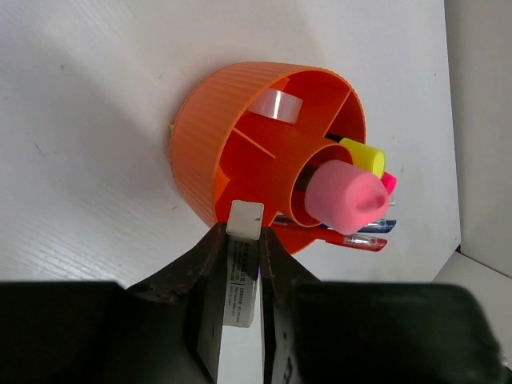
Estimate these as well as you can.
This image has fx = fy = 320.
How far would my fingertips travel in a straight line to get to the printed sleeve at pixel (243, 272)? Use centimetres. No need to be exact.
2 cm

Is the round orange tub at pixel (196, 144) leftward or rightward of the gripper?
left

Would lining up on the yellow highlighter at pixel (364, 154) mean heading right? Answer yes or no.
yes

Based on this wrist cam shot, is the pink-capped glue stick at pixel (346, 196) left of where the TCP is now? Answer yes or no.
no

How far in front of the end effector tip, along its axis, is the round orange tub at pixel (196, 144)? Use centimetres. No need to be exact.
7 cm

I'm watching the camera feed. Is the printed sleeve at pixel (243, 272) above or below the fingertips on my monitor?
below

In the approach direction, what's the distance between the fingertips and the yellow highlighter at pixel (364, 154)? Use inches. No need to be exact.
3 in

